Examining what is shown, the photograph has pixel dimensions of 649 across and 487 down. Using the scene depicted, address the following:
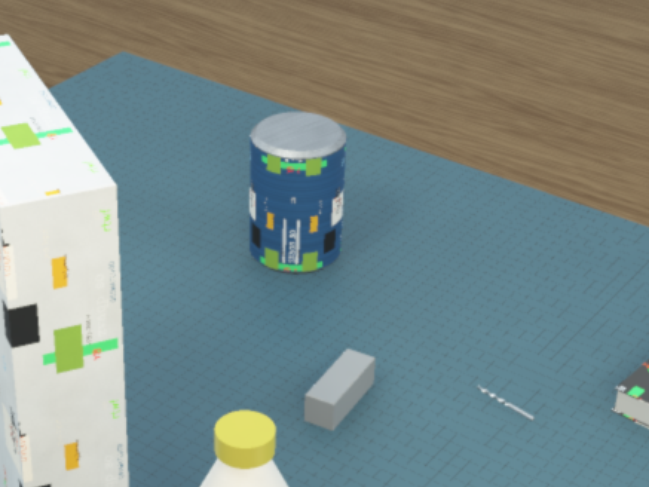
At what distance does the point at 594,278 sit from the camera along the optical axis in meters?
1.238

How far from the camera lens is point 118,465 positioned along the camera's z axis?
2.736 ft

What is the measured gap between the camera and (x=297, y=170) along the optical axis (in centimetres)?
117.3

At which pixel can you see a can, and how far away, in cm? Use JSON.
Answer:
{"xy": [296, 192], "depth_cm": 118.3}

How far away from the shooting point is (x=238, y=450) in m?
0.747

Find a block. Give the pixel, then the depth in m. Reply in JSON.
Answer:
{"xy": [339, 389], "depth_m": 1.060}

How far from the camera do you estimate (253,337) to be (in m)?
1.150

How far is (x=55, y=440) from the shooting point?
80.7cm

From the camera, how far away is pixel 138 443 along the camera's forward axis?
1038 mm

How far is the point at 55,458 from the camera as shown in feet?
2.666
